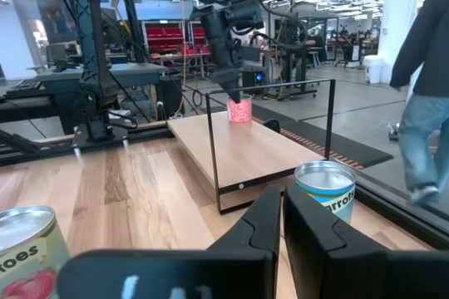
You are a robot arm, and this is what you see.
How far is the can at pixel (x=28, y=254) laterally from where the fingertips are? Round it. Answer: Left by 20 cm.
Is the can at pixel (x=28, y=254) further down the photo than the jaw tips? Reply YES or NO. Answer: YES.
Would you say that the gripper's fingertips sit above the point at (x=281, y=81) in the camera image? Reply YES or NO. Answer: NO.
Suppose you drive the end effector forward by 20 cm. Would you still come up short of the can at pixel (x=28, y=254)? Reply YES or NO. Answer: NO.
